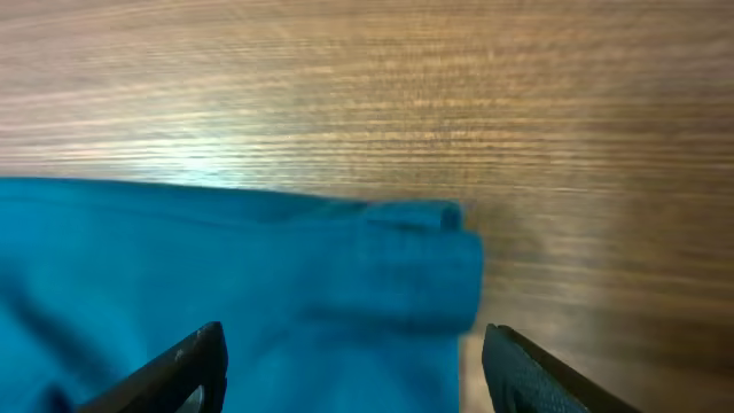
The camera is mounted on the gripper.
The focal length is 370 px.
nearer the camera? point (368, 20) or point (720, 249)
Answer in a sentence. Point (720, 249) is in front.
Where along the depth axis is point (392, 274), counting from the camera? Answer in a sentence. The depth is 13.3 centimeters.
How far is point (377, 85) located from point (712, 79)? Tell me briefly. About 10.5 centimeters, straight-line.
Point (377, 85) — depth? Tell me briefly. Looks like 14.2 centimeters.
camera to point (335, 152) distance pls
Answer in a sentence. The camera is 14.4 centimeters from point (335, 152).
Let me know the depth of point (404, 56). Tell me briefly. Close to 14.0 centimeters.
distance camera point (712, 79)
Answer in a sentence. Point (712, 79) sits about 11.3 centimeters away.
